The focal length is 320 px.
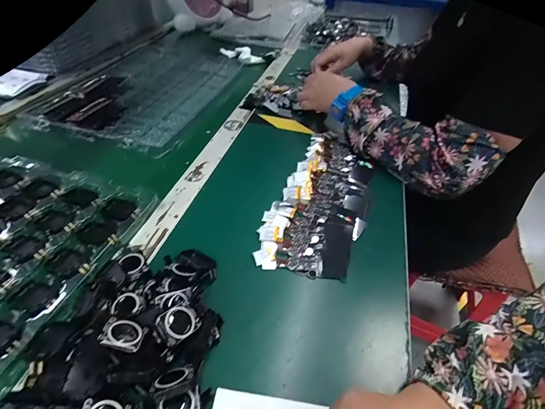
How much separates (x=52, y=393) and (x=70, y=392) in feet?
0.042

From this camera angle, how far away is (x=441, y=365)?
0.266 metres

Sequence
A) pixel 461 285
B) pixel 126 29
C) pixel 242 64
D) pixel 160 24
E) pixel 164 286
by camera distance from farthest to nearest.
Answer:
1. pixel 160 24
2. pixel 126 29
3. pixel 242 64
4. pixel 461 285
5. pixel 164 286

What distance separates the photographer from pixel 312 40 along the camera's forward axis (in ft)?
3.411

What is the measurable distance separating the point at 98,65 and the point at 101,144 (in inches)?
15.69

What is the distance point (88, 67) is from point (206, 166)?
0.536 m

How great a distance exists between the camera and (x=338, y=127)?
23.68 inches

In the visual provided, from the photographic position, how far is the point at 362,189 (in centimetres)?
48.2

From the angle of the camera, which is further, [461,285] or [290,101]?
[461,285]

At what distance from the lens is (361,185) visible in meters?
0.489

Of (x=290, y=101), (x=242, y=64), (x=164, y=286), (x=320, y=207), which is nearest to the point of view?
(x=164, y=286)

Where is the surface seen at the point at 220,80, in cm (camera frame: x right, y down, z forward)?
(-13.1, -31.5, 80.7)

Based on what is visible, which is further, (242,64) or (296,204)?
(242,64)

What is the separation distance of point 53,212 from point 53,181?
7.0cm

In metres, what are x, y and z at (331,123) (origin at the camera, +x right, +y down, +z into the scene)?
(0.114, -0.157, 0.614)

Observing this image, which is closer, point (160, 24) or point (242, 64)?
point (242, 64)

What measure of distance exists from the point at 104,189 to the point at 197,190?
13.1 centimetres

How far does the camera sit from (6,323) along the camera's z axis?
31.2cm

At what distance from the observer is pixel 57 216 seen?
42.0 cm

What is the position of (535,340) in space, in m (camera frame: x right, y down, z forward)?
(0.220, 0.113, 0.266)

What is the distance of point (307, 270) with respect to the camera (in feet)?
1.239

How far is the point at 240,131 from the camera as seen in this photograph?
608 millimetres

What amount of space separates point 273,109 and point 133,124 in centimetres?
28.2
